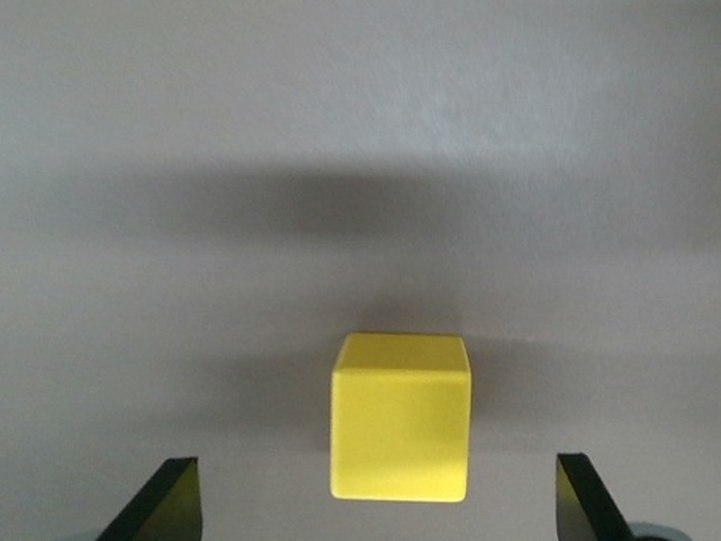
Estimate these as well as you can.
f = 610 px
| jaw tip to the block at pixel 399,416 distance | 2.2 inches |
